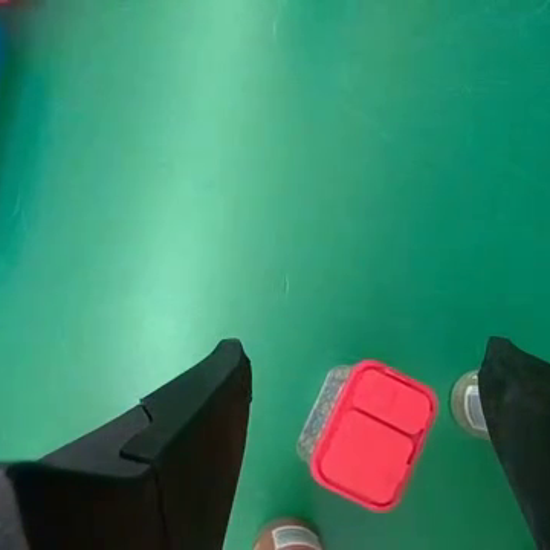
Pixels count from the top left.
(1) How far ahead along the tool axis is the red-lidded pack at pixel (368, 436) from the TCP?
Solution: 10.3 cm
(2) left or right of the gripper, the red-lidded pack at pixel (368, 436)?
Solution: Right
